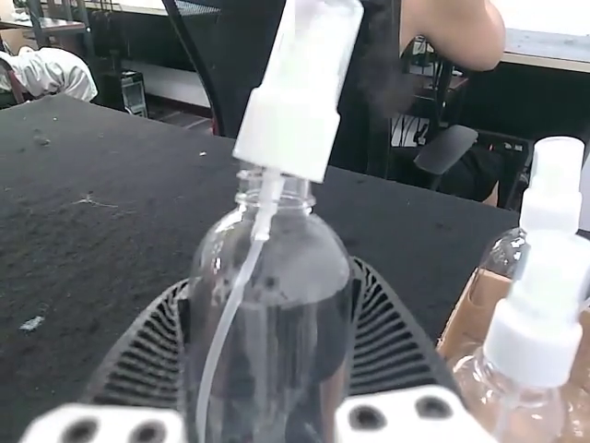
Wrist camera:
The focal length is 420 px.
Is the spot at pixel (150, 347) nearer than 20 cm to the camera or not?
Yes
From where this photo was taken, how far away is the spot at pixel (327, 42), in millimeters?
Somewhere near 100 mm.
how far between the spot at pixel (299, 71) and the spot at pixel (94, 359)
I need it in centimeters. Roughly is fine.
I get 22 cm.
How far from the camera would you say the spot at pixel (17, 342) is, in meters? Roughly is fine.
The depth is 0.26 m.
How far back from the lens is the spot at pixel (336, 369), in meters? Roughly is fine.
0.11 m.
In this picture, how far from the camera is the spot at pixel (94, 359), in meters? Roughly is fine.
The spot at pixel (94, 359) sits about 0.25 m away.
